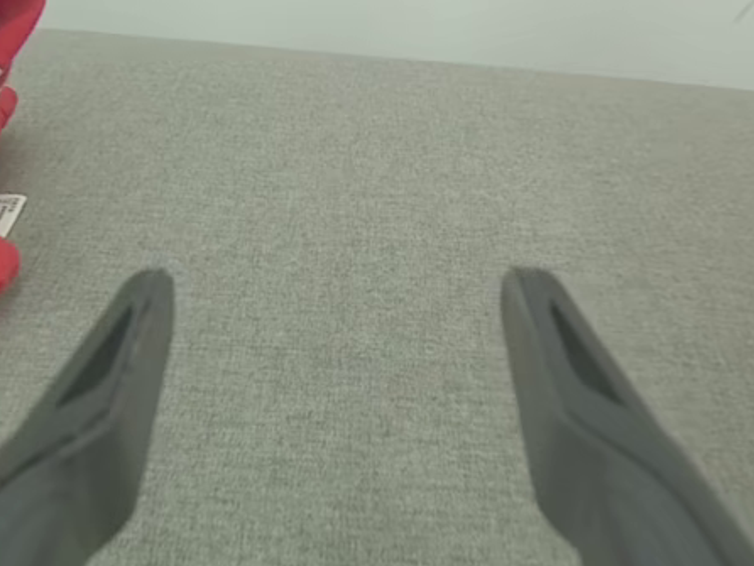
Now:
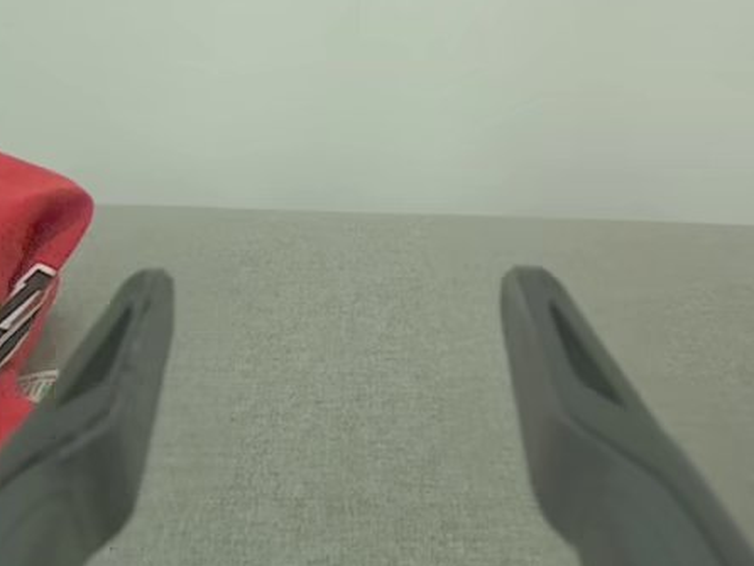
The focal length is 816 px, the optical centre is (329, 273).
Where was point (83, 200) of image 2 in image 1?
out of view
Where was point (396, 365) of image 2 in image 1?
[398, 210]
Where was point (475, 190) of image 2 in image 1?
[493, 44]
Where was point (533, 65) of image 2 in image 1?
out of view
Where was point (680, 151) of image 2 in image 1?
[721, 13]
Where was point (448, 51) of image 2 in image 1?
out of view
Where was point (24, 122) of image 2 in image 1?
out of view
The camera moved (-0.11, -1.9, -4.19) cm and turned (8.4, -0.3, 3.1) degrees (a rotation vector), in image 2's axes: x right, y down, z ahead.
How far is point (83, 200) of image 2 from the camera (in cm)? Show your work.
Same point in image 1: out of view, so can't triangulate
Estimated depth ≈ 29.3 cm
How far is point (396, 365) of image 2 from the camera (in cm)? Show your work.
Same point in image 1: (398, 210)
Lens distortion: small
With the camera's turn undone = (398, 210) rotated by (-8.4, 0.3, -3.1) degrees = (402, 326)
Disparity in y = 326 − 365 = -39 px
Pixels from centre = 326 − 273 = 53 px
Depth = (focal length × move down − pixels from centre × move ahead) ÷ disparity = (816 × (-1.9) − 53 × (-4.19)) ÷ (-39) = (-1550.4 − (-222.07)) ÷ (-39) = -1328.33 ÷ (-39) = 34.1 cm
